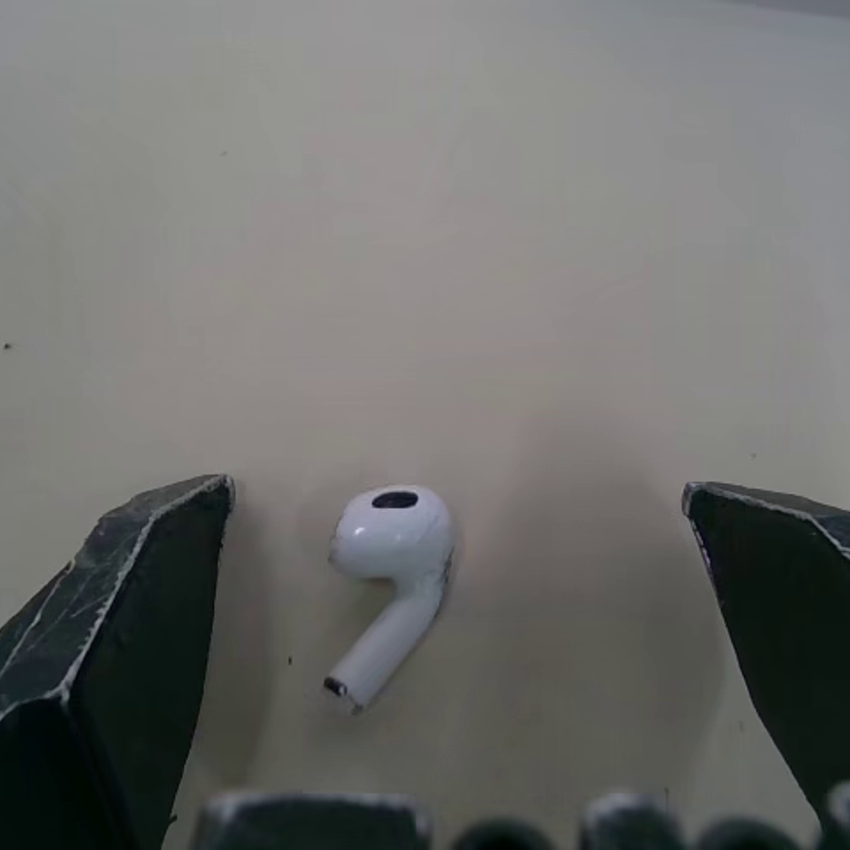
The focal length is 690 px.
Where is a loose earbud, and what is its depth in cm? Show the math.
Position in the image: (401, 540)
Opposite edges: (387, 683), (395, 485)
Span in the image = √((395 − 387)² + (683 − 485)²) = 198 px
True span ≈ 2.8 cm
Distance = focal length × true span / span in the image = 690 × 2.8 / 198 = 9.8 cm
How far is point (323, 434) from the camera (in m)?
0.11
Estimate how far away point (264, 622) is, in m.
0.10
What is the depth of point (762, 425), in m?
0.12
